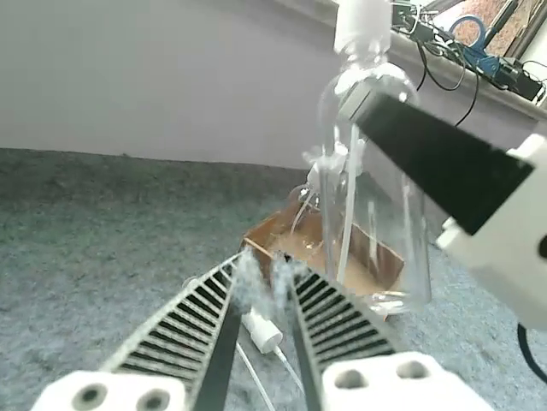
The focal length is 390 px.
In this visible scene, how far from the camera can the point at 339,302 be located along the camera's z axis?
0.100 meters

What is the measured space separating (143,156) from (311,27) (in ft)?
0.927

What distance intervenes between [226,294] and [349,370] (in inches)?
1.68

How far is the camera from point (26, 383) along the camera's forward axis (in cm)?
23.4

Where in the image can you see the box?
(282,249)

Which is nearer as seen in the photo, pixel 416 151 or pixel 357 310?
pixel 357 310

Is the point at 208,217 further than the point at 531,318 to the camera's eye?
Yes

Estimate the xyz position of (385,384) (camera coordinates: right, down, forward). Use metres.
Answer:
(0.021, 0.034, 0.074)

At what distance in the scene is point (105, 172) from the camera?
0.455 meters

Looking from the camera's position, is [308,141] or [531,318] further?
[308,141]

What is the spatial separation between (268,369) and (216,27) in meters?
0.377

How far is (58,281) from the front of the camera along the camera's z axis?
30.6 cm

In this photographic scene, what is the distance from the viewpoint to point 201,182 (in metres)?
0.519

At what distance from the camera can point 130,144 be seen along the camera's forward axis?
49.7 centimetres

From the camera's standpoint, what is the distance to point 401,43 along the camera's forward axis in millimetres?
578

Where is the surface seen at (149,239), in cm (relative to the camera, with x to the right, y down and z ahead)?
(-12.4, 3.4, 38.7)

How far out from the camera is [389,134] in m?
0.128

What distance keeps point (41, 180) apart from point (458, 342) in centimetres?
48.6
